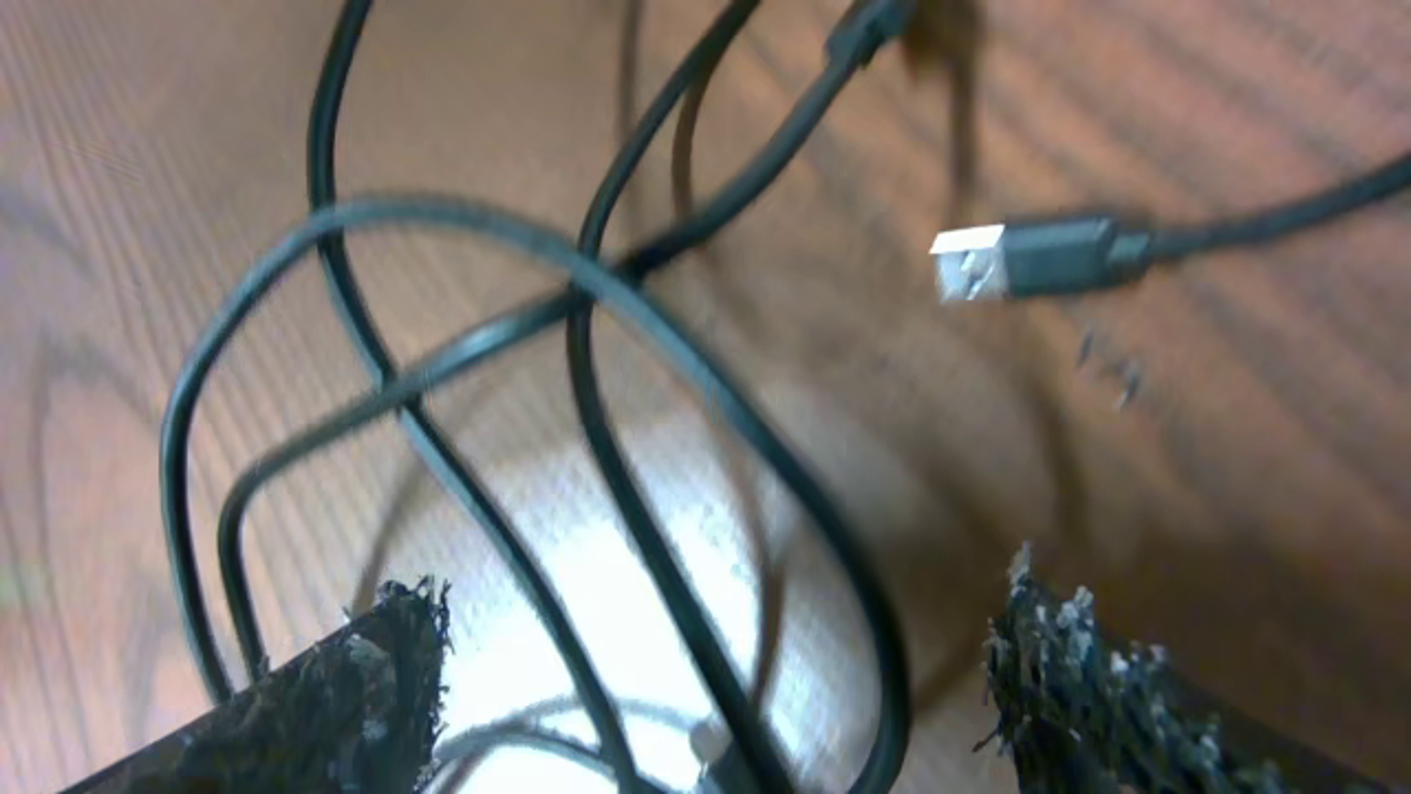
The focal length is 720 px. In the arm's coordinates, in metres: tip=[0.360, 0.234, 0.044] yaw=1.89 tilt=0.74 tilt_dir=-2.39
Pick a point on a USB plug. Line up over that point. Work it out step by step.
USB plug: at (1026, 261)
Where the gripper would land: (794, 624)
Gap right in the picture: about 0.047 m
Gap up in the picture: about 0.067 m
Picture right, in the arm's axes = (cos(yaw), sin(yaw)) = (cos(1.89), sin(1.89)) = (-0.314, 0.949)
Picture up, in the arm's axes = (-sin(yaw), cos(yaw)) = (-0.949, -0.314)
Move = gap right * picture right + gap up * picture up = 0.047 * (-0.314, 0.949) + 0.067 * (-0.949, -0.314) = (-0.078, 0.024) m
Goal = tip + move = (0.360, 0.234) + (-0.078, 0.024) = (0.282, 0.258) m
Length of the move = sqrt((-0.078)^2 + 0.024^2) = 0.082 m
Lined up before the move (within 0.02 m)? 0.082 >= 0.02, so no
